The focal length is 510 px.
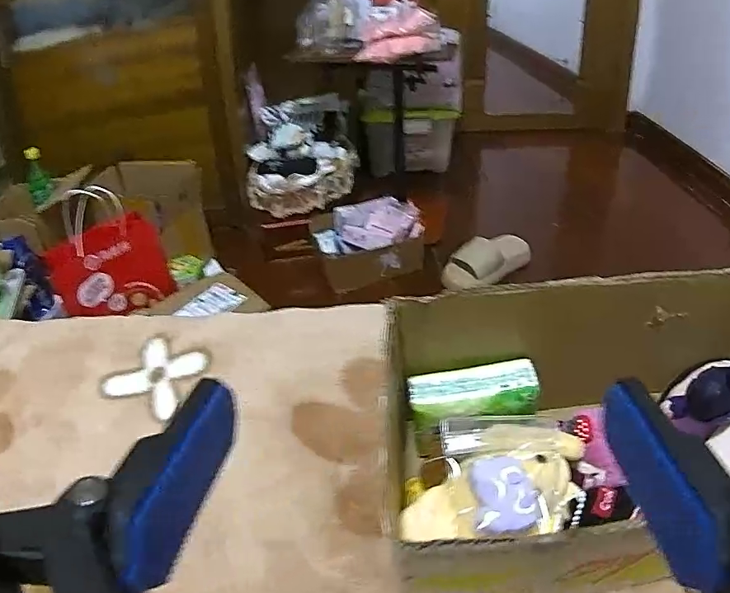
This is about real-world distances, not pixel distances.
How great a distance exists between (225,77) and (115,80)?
35.0 centimetres

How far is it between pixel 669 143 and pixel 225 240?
1.644 meters

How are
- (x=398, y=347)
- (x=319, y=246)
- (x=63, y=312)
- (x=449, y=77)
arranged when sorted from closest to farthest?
(x=398, y=347)
(x=63, y=312)
(x=319, y=246)
(x=449, y=77)

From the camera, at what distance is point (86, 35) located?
110.0cm

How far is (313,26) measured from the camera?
1.119 metres

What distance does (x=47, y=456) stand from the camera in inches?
12.68

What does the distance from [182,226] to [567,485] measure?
1060 millimetres

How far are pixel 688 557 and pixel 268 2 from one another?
1.450m

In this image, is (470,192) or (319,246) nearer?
(319,246)

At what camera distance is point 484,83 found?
1803mm

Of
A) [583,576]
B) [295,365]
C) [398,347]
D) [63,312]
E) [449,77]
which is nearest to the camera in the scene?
[583,576]

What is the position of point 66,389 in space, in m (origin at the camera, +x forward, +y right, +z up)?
(0.376, -0.255, -0.084)

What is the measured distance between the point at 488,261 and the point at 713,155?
42.37 inches

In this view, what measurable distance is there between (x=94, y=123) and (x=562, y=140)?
1.712 meters

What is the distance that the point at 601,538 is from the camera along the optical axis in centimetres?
16.3

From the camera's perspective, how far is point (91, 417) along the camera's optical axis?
353mm

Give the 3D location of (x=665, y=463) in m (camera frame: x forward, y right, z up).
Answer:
(0.074, 0.051, -0.031)

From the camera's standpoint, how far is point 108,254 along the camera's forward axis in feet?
2.810

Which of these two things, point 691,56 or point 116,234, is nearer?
point 116,234

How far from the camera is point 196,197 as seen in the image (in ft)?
3.769

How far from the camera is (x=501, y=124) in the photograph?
192.4 cm

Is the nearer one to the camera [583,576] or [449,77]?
[583,576]

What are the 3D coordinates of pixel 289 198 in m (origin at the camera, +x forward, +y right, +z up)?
(1.199, -0.184, 0.232)
